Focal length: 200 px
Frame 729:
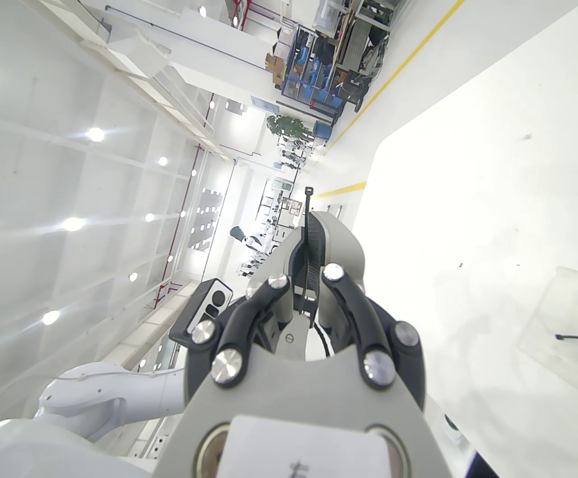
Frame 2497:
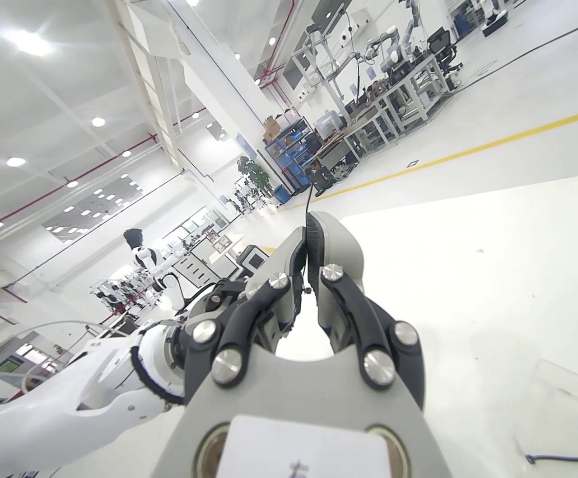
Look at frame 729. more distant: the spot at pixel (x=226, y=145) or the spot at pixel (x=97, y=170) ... spot at pixel (x=226, y=145)
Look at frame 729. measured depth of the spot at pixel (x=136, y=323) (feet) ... 19.7
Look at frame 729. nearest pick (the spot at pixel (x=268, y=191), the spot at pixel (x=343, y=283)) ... spot at pixel (x=343, y=283)
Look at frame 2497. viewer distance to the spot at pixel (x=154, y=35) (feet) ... 12.3
